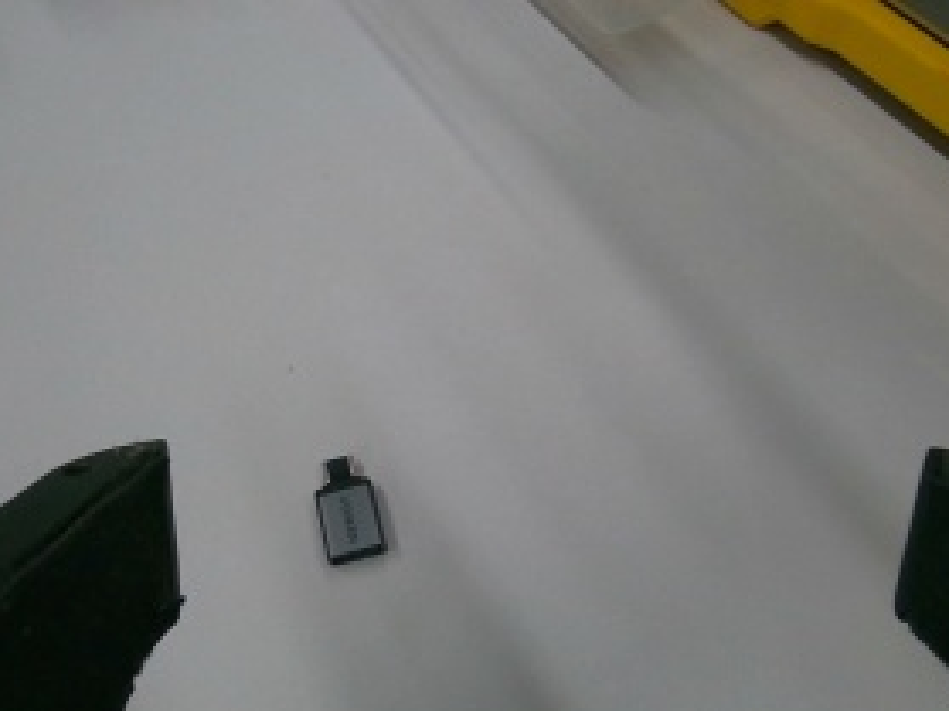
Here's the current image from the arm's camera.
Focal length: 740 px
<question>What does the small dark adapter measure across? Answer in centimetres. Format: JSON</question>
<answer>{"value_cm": 1.4}</answer>
